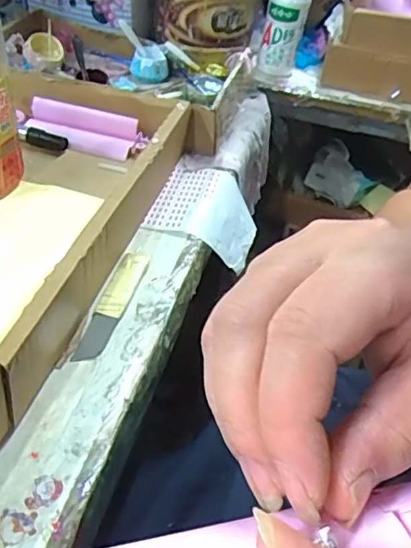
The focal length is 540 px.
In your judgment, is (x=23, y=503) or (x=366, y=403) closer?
(x=366, y=403)

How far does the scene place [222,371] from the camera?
0.485 ft

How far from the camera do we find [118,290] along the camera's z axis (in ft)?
1.27

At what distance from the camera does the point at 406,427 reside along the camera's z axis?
0.486 ft

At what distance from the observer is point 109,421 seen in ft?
1.02

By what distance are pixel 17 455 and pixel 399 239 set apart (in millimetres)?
233

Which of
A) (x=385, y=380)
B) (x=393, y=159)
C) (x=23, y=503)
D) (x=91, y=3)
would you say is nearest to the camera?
(x=385, y=380)

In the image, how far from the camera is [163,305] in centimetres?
38.8

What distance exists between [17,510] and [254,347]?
0.19 m

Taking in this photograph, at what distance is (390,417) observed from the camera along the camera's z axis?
148 millimetres

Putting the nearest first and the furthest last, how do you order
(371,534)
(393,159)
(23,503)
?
(371,534)
(23,503)
(393,159)

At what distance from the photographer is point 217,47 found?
66.4 centimetres

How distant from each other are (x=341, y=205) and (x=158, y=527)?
28.35 inches

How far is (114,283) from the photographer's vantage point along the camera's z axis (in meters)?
0.39

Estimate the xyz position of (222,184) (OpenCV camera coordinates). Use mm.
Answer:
(16, -86, 517)

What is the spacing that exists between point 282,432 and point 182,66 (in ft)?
1.85

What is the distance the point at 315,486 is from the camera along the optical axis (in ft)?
0.43

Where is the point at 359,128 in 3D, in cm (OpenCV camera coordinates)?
(20.2, -19.1, 72.0)

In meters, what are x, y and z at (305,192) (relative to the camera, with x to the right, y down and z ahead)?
(0.184, -0.150, 1.011)

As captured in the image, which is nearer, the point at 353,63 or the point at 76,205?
the point at 76,205

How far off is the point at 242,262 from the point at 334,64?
36.8 centimetres

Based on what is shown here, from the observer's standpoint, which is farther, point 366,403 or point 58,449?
point 58,449

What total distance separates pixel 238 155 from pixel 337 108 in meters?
0.22
